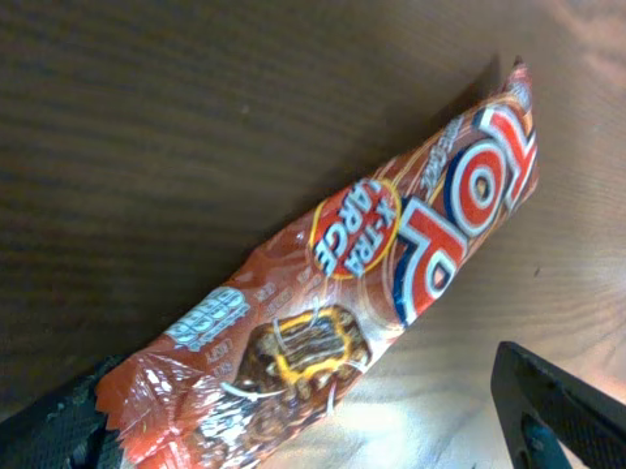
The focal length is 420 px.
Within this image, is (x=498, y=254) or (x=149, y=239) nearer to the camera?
(x=149, y=239)

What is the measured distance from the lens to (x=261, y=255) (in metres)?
0.110

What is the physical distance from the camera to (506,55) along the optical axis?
0.175 metres

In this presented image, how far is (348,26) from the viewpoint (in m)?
0.122

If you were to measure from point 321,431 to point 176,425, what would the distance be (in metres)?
0.067

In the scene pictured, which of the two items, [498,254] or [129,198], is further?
[498,254]

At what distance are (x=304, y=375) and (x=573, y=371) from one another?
25.2 cm

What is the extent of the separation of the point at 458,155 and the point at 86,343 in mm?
114

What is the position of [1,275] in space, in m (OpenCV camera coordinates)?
(-0.060, 0.008, 0.079)

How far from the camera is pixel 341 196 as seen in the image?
0.124 m

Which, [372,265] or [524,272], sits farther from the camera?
[524,272]

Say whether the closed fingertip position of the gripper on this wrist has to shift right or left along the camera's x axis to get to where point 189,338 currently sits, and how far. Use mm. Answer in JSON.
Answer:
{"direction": "left", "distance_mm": 23}

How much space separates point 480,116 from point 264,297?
9.4 cm

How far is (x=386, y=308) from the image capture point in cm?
11.9

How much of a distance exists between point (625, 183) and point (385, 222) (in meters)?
0.252

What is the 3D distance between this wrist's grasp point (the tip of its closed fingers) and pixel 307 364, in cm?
1.2

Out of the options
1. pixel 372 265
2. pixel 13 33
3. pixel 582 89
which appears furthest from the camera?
pixel 582 89

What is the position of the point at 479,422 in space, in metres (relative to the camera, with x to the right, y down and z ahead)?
(0.083, 0.094, 0.212)

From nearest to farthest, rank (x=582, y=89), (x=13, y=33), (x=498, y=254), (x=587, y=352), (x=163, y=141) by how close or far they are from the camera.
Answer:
1. (x=13, y=33)
2. (x=163, y=141)
3. (x=498, y=254)
4. (x=582, y=89)
5. (x=587, y=352)

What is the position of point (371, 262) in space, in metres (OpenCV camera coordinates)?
(0.016, 0.008, 0.119)

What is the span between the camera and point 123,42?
0.282 ft

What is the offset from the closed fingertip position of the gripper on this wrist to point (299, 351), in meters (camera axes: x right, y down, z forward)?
(0.000, -0.005, 0.011)

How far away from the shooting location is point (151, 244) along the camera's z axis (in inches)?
3.80

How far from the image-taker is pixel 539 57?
0.192 meters

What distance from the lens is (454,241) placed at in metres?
0.127

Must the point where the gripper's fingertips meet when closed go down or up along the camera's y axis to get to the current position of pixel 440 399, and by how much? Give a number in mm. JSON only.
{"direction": "down", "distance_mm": 37}

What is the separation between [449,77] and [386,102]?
34 mm
